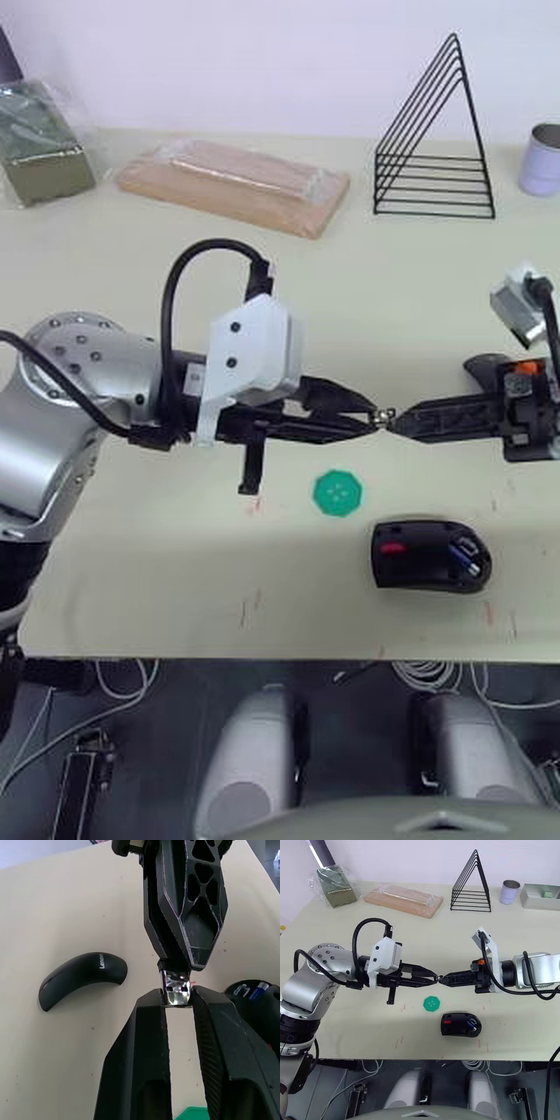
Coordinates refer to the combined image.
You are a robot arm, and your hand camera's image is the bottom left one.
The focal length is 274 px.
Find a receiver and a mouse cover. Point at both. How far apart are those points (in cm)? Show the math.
Receiver: pixel (176, 992), depth: about 9.7 cm
Mouse cover: pixel (83, 980), depth: about 30.6 cm
Gap in the image plane: about 8.6 cm
Depth gap = 30.6 - 9.7 = 20.9 cm
Distance = sqrt(gap in the image plane^2 + depth gap^2) = sqrt(8.6^2 + 20.9^2) = 22.6 cm
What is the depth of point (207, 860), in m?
0.107
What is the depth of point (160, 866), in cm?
10.9
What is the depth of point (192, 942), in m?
0.099
